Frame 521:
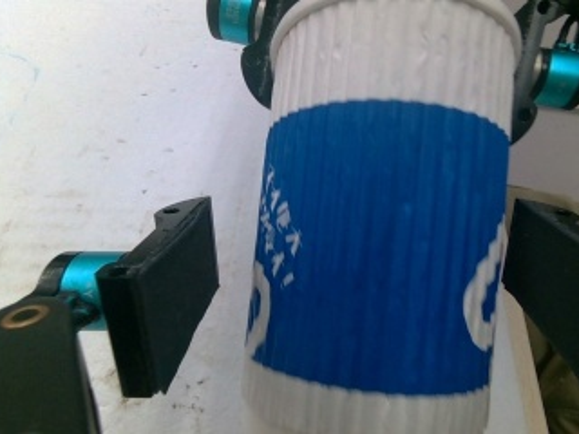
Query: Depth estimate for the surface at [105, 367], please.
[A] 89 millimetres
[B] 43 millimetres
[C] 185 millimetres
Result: [C] 185 millimetres
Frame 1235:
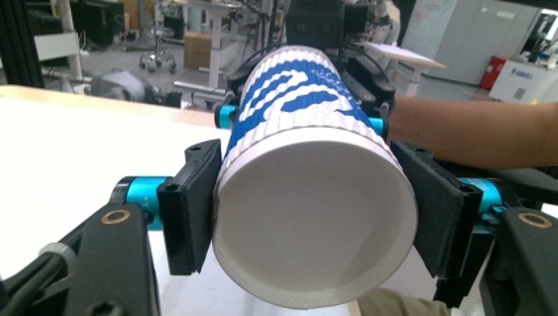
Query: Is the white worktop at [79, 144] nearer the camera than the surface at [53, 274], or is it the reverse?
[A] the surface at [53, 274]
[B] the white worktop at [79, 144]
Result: [A] the surface at [53, 274]
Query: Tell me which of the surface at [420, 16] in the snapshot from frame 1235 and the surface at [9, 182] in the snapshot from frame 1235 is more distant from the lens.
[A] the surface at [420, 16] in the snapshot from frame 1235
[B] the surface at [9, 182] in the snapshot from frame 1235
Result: [A] the surface at [420, 16] in the snapshot from frame 1235
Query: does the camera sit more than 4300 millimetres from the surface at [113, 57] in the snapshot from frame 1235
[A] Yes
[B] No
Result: [B] No
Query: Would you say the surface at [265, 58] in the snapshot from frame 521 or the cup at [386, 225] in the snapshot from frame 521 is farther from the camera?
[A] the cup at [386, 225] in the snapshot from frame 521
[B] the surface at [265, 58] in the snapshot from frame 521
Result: [B] the surface at [265, 58] in the snapshot from frame 521
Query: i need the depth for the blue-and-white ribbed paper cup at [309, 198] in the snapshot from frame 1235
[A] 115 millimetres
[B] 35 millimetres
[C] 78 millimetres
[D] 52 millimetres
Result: [C] 78 millimetres
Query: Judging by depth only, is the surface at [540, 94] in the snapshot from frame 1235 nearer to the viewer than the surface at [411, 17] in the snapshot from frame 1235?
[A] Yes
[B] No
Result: [A] Yes
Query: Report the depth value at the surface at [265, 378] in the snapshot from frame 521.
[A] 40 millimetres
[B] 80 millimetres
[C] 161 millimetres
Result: [B] 80 millimetres
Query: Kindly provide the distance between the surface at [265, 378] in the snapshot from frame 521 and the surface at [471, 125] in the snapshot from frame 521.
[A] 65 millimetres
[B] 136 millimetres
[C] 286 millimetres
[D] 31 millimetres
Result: [A] 65 millimetres
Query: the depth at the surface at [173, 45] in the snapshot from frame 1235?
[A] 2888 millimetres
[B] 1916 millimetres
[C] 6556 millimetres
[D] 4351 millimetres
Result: [D] 4351 millimetres
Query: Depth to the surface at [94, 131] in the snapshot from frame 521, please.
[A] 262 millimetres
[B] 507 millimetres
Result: [A] 262 millimetres
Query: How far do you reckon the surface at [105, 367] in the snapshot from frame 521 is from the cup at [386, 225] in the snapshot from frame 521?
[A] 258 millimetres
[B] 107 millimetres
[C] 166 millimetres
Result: [C] 166 millimetres
